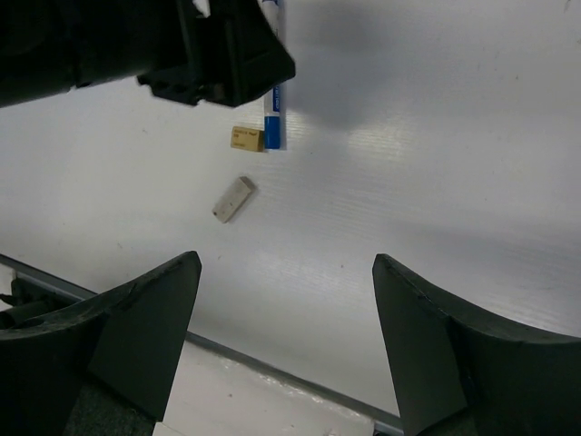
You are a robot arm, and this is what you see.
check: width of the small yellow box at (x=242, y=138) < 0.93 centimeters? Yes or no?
No
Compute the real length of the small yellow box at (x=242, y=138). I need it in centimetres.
Best guess, 3.5 centimeters.
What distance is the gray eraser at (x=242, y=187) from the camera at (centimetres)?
36.9 centimeters, roughly.
